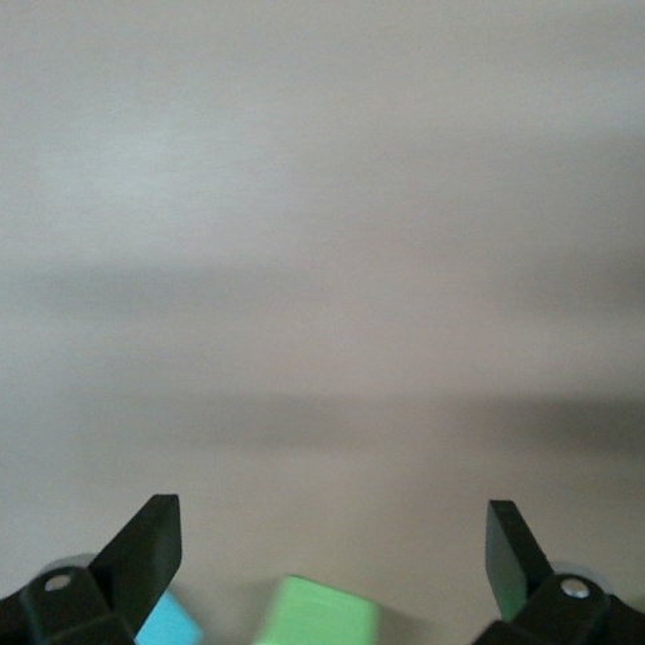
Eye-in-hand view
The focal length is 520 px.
Question: How much approach distance remains between the fingertips and the light blue block at x=171, y=626 (centimeters)?
Answer: 16.6 cm

Question: How much approach distance remains between the fingertips and the green block at x=316, y=617 (centimeters)?
Answer: 13.5 cm

Question: How far to the side of the end effector does the green block at x=316, y=617 lie (centimeters)?
Answer: Left: 2.0 cm

Question: In order to align with the light blue block at x=171, y=626, should the arm translate left or right?
Answer: Left

